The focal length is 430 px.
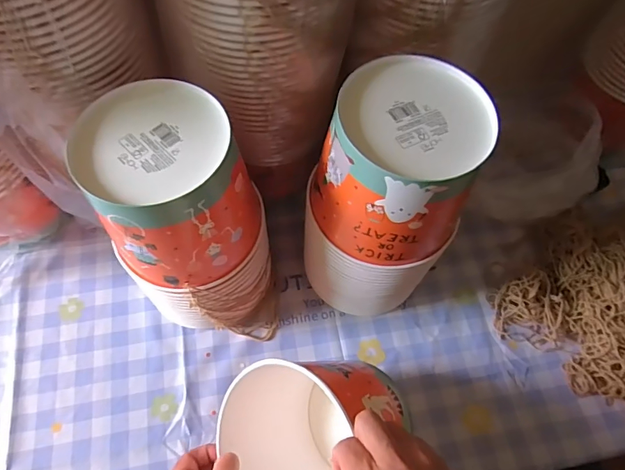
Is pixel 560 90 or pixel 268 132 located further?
pixel 560 90

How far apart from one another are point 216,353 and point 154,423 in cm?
10.7

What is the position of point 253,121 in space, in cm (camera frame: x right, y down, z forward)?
(-6.2, -11.8, 44.9)

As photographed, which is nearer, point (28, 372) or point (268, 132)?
point (268, 132)

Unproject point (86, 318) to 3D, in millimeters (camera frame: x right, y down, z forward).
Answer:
(-302, 112, 569)

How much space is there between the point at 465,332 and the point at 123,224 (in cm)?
45.2

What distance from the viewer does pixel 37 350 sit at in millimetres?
545

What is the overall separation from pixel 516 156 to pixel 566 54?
15.5cm

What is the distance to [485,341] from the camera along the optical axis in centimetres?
57.4

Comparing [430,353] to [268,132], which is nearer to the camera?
[268,132]

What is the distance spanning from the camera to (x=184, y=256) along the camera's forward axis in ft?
1.261

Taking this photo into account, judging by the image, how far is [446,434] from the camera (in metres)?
0.514

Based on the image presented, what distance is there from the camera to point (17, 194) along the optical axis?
1.717 ft

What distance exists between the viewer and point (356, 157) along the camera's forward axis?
1.094 ft

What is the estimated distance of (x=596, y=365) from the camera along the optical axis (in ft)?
1.805

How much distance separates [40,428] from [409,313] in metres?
0.481

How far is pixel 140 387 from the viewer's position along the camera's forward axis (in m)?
0.529

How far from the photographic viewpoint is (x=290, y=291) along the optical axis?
593mm

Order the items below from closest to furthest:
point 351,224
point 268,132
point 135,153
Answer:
1. point 135,153
2. point 351,224
3. point 268,132

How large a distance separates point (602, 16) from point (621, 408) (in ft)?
1.699

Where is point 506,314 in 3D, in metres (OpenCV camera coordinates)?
(0.266, 0.109, 0.580)

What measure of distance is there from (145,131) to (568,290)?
1.848ft

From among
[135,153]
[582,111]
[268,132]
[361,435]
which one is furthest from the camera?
[582,111]
